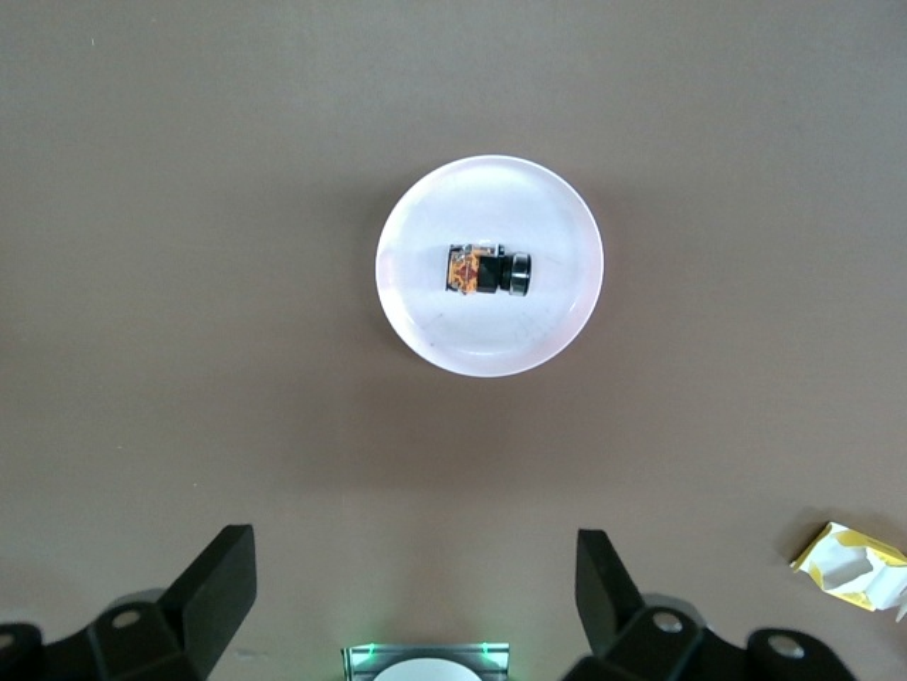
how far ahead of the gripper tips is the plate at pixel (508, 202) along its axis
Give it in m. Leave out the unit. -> 0.289
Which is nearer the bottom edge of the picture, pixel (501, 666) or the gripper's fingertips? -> pixel (501, 666)
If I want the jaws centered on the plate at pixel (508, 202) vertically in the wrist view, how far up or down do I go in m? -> 0.139 up
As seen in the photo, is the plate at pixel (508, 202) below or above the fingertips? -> above
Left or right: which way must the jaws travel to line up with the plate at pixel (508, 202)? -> right
